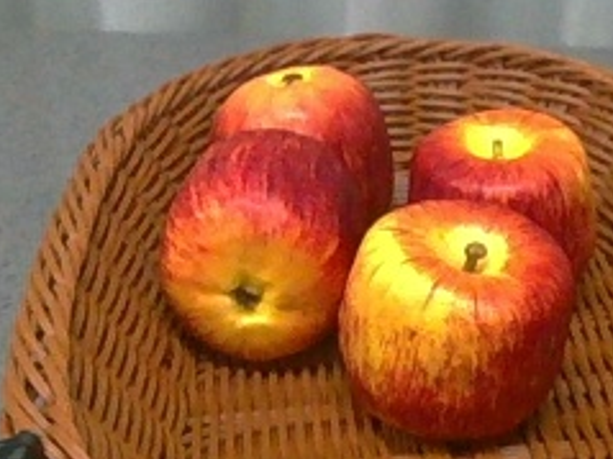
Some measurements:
Query: Looking at this photo, what's the depth of the apple at pixel (460, 293)?
Result: 279 millimetres
Query: Could a parallel gripper set to 30 millimetres close around the apple at pixel (460, 293)? Answer yes or no.
Result: No
